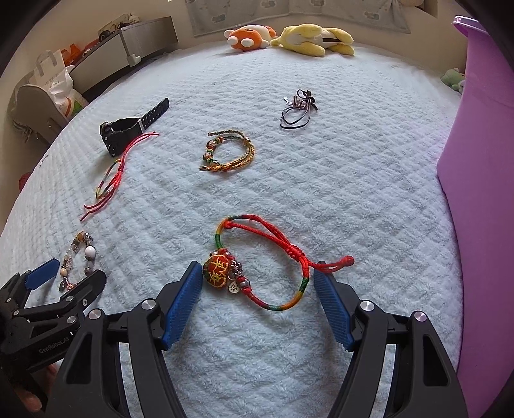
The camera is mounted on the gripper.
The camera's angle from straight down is 34 deg.
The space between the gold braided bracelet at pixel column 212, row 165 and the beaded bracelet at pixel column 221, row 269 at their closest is 4.8 cm.
